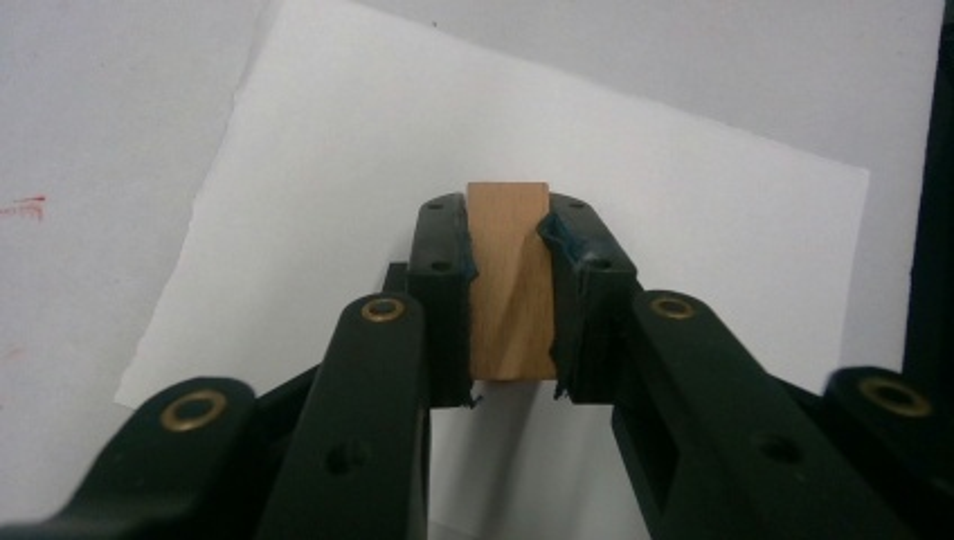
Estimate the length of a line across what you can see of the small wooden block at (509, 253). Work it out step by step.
Actual size ≈ 3.9 cm
Opposite edges: (508, 182), (513, 378)
Size in the image = √((513 - 508)² + (378 - 182)²) = 196 px
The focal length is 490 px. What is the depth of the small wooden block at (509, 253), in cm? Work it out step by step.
Depth = focal length · actual size / size in the image = 490 · 3.9 / 196 = 9.8 cm
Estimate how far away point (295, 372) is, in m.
0.10
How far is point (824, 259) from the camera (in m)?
0.11
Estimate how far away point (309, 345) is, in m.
0.10
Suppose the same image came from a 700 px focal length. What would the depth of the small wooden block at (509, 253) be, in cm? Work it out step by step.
Depth = focal length · actual size / size in the image = 700 · 3.9 / 196 = 13.9 cm
